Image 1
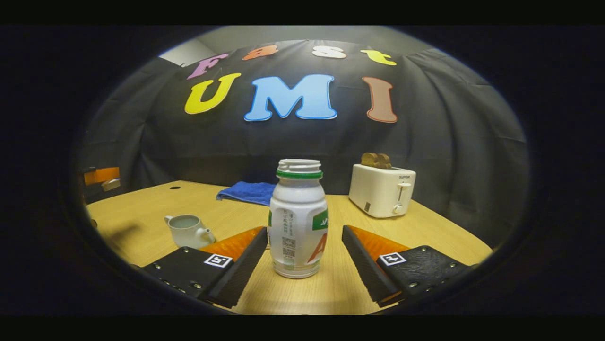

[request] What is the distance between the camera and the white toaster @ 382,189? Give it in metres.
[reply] 0.321 meters
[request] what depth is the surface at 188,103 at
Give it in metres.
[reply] 0.497 meters
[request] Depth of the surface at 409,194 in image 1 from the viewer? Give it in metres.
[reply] 0.315 meters
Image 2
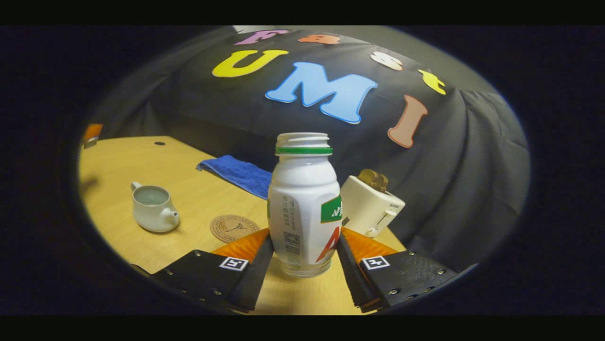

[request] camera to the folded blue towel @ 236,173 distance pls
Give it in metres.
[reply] 0.412 meters
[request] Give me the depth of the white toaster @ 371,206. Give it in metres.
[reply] 0.308 meters
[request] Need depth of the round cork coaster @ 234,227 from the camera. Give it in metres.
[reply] 0.218 meters
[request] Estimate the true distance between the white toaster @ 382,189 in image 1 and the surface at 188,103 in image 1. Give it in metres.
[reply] 0.884 meters
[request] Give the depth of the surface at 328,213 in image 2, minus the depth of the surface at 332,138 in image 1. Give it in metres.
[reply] -0.452 meters
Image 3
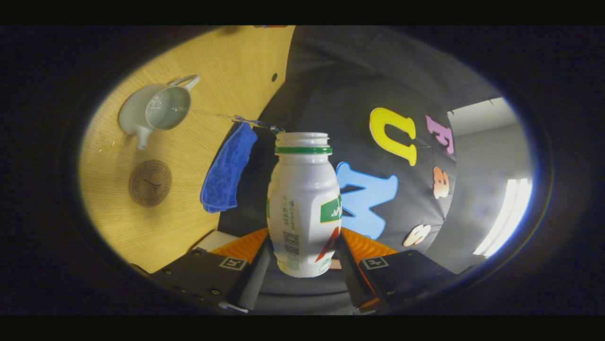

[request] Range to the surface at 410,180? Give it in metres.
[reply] 0.500 meters
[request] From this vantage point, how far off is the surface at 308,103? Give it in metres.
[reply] 0.518 meters
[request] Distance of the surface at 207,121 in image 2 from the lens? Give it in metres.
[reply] 0.493 meters
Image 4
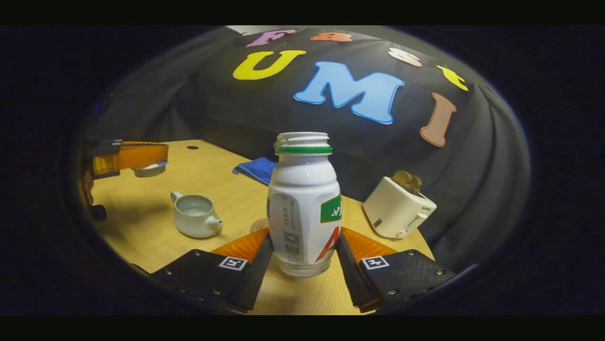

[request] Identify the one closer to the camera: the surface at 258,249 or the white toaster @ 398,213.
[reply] the surface at 258,249
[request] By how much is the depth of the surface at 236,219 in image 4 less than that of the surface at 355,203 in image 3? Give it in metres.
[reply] 0.274 meters
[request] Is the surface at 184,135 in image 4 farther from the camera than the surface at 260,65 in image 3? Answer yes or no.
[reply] yes
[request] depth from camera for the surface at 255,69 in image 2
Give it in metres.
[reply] 0.438 meters
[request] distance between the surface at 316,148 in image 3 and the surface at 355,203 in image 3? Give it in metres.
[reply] 0.485 meters
